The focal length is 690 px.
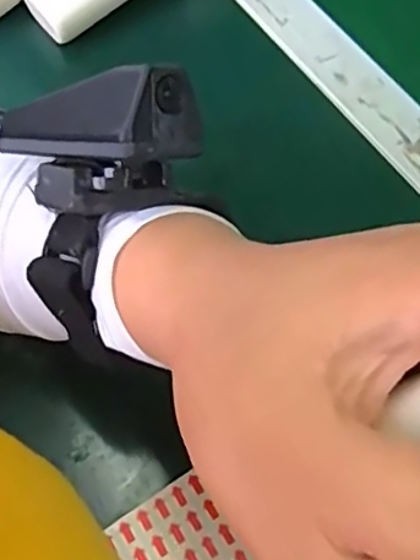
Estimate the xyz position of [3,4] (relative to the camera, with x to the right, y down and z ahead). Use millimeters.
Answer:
(-127, -169, 400)

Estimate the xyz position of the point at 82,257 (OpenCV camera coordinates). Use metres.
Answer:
(-0.039, -0.007, 0.209)

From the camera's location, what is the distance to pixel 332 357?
0.457 ft

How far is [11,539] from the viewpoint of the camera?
8.79 inches

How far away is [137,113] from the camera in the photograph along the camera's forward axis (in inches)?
7.37

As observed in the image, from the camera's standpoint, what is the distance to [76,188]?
200 mm

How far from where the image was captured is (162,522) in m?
0.316

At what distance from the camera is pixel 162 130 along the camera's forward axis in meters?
0.195

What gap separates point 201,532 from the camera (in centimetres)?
31.7

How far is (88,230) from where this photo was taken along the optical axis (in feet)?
0.684

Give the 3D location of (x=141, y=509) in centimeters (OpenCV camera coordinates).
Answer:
(-3.1, 10.0, 31.7)

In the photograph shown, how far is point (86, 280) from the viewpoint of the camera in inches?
8.30
